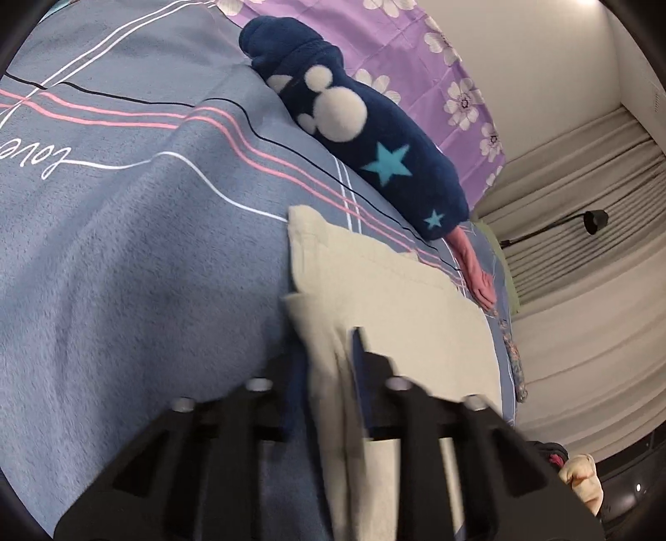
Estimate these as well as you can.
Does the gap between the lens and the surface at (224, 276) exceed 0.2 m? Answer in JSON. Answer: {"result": false}
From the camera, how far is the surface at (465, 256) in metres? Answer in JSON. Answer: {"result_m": 0.447}
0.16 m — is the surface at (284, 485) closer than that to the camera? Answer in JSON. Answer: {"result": true}
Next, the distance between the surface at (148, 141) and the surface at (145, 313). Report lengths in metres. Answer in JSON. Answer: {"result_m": 0.091}
